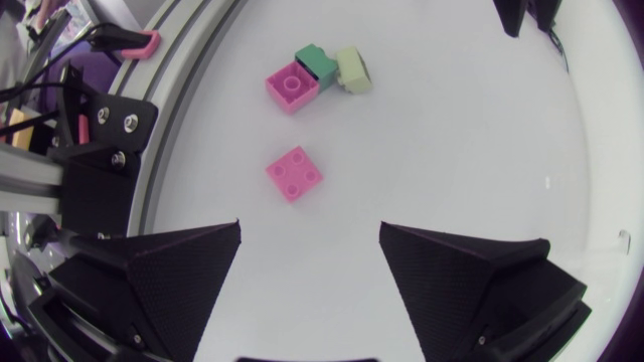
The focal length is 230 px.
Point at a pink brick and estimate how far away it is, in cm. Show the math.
Pixel: (294, 174)
Endpoints: (282, 157), (307, 191)
Apparent size = √((307 - 282)² + (191 - 157)²) = 42 px
Physical size ≈ 3.1 cm
Distance = focal length · physical size / apparent size = 230 · 3.1 / 42 = 17.0 cm
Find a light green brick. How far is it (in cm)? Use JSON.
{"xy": [354, 79], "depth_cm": 17.1}
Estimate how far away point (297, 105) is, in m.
0.179
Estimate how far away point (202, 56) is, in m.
0.174
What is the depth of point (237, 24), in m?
0.202
